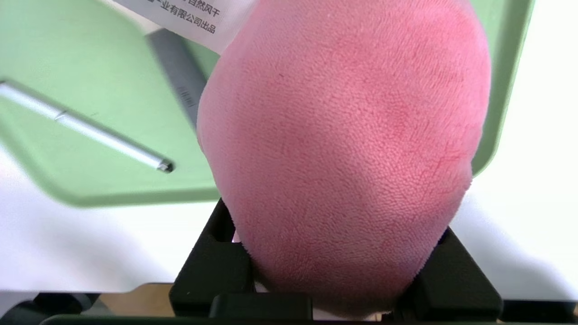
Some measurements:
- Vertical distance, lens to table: 19.2 centimeters
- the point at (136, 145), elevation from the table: 0.0 centimeters
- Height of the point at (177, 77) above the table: 2.1 centimeters
